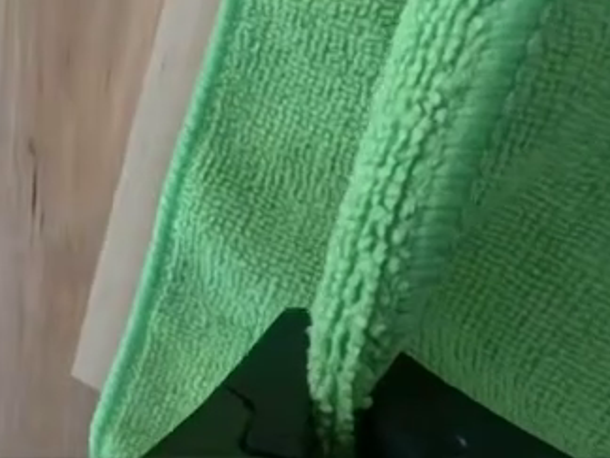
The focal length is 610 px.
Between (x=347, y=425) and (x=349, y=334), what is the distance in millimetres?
11

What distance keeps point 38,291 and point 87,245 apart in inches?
0.94

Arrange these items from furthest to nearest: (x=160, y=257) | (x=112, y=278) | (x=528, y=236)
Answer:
1. (x=112, y=278)
2. (x=160, y=257)
3. (x=528, y=236)

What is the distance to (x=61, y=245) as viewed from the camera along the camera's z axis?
0.164m

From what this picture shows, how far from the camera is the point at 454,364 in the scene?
122 millimetres

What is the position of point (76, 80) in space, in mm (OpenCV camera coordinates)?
(-57, -37, 149)

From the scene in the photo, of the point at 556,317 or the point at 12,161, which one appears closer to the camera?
the point at 556,317

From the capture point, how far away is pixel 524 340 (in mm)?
121

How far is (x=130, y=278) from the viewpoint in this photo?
161 mm

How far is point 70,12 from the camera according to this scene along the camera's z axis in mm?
144

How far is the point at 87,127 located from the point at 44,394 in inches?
3.38

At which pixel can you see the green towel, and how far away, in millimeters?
(362, 313), 78 millimeters

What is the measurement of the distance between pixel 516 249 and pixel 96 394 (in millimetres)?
125

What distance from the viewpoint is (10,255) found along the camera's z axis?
170 millimetres

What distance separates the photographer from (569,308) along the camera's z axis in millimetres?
118

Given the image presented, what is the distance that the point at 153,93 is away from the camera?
0.474ft

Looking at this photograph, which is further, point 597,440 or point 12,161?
point 12,161

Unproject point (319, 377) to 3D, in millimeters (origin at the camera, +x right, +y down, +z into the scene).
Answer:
(2, 19, 79)
